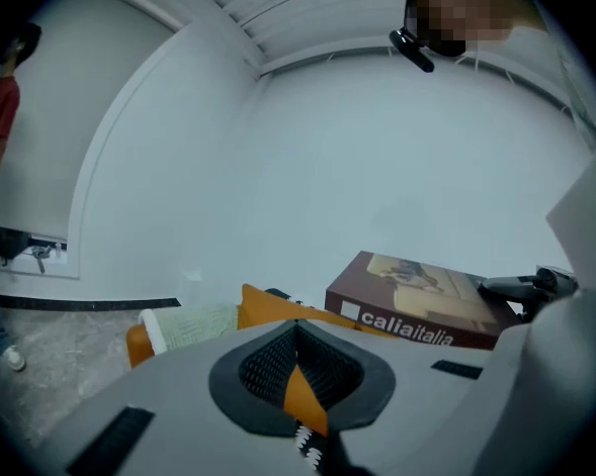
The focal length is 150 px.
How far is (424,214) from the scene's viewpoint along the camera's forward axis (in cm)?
58.3

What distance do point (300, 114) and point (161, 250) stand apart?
5.175ft

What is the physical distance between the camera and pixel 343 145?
0.817m

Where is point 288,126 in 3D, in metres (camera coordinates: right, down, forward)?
(-0.066, -0.845, 1.027)

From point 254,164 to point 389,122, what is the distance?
95.1 centimetres

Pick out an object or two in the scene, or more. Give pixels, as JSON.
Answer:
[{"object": "book", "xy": [417, 308]}]

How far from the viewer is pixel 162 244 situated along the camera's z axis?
1.051 m

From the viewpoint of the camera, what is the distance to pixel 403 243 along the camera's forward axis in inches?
23.81

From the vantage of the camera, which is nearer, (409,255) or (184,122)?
(409,255)

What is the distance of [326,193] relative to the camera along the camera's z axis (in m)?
0.806

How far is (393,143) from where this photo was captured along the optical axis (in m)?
0.698

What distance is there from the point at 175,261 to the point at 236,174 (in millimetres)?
930

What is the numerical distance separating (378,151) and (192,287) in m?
1.693

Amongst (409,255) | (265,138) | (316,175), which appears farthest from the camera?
(265,138)

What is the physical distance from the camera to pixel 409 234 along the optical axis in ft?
1.967

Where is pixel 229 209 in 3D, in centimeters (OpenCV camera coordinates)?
(-53.0, -22.3, 112.1)

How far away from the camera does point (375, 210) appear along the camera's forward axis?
681 millimetres

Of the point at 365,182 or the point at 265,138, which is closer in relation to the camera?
the point at 365,182
